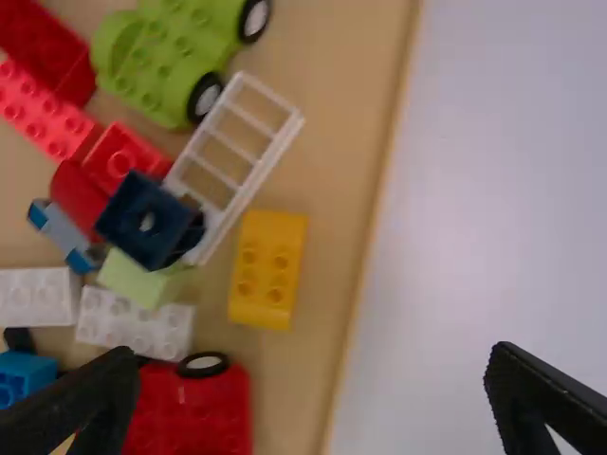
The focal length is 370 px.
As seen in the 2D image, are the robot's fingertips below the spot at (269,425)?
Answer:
No
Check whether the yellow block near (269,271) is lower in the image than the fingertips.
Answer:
No
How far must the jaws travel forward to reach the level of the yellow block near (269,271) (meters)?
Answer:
0.088 m
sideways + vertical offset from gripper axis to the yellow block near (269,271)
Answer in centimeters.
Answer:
Left: 2.1 cm, then down: 2.7 cm
